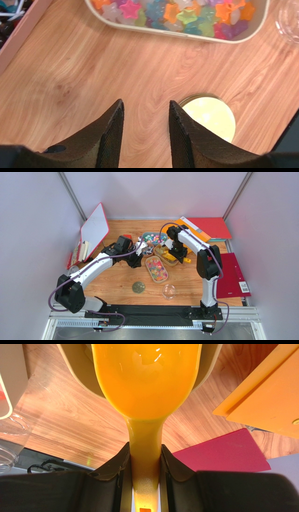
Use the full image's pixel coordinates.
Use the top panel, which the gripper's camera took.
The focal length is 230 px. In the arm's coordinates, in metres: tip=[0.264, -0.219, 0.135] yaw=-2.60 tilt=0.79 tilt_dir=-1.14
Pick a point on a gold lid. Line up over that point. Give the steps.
Gold lid: pixel (209, 116)
Spot straight below the gripper: (134, 81)
Gap right in the image ≈ 0.092 m
Gap up in the image ≈ -0.041 m
Image right, in the arm's axes = (cos(yaw), sin(yaw)) = (cos(-2.60), sin(-2.60)) = (-0.857, -0.516)
Image up, in the arm's axes = (-sin(yaw), cos(yaw)) = (0.516, -0.857)
Move = gap right × image right + gap up × image up = 0.092 × (-0.857, -0.516) + (-0.041) × (0.516, -0.857) = (-0.100, -0.012) m
New position = tip + move = (0.264, -0.219) + (-0.100, -0.012) = (0.164, -0.231) m
Distance to move = √((-0.100)² + (-0.012)²) = 0.101 m
Already lined up (within 0.02 m)? 0.101 ≥ 0.02, so no
